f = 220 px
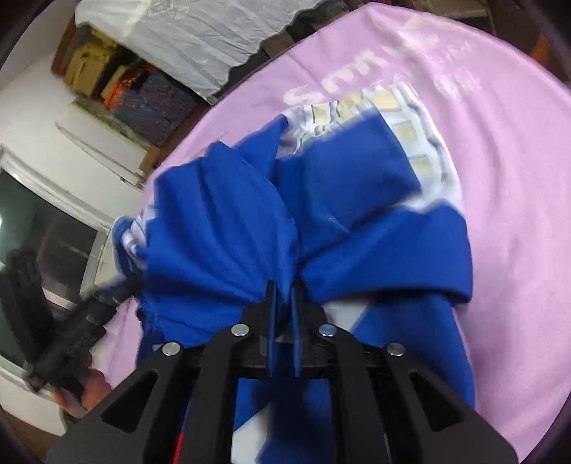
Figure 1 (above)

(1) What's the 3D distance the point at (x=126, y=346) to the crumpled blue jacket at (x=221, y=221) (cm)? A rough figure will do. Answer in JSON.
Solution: {"result_cm": 31}
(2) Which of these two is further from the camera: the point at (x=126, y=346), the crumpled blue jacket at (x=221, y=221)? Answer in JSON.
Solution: {"result": "point at (x=126, y=346)"}
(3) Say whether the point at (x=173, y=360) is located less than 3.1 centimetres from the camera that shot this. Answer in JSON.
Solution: {"result": false}
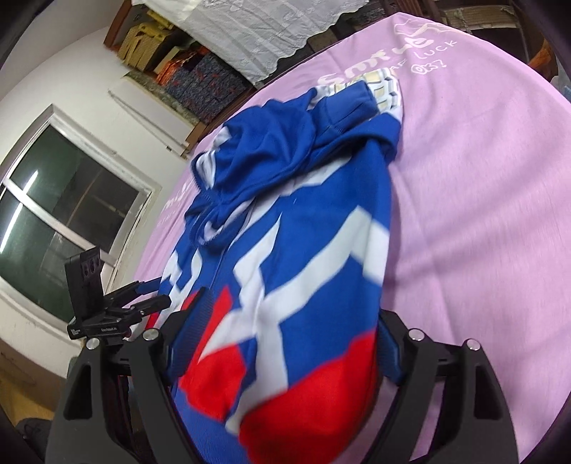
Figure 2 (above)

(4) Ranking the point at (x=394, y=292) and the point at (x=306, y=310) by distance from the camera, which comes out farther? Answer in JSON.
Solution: {"result": "point at (x=306, y=310)"}
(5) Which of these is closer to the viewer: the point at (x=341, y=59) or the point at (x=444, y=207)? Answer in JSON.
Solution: {"result": "point at (x=444, y=207)"}
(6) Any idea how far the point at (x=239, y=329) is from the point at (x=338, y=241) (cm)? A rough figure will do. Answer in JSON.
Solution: {"result_cm": 9}
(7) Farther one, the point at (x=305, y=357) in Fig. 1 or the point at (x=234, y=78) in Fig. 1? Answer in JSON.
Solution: {"result": "point at (x=234, y=78) in Fig. 1"}
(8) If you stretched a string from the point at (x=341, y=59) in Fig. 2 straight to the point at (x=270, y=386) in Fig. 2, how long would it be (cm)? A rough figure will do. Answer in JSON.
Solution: {"result_cm": 54}
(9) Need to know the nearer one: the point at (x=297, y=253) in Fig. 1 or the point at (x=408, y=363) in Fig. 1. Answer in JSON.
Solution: {"result": "point at (x=408, y=363) in Fig. 1"}
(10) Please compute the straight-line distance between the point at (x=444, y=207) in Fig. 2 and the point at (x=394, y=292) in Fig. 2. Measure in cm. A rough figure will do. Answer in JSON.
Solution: {"result_cm": 6}
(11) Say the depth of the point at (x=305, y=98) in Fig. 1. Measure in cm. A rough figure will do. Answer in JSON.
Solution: {"result_cm": 21}
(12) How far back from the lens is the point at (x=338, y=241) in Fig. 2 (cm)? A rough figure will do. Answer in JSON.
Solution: {"result_cm": 13}
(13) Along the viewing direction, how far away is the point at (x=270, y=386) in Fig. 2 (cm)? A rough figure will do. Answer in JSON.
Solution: {"result_cm": 10}
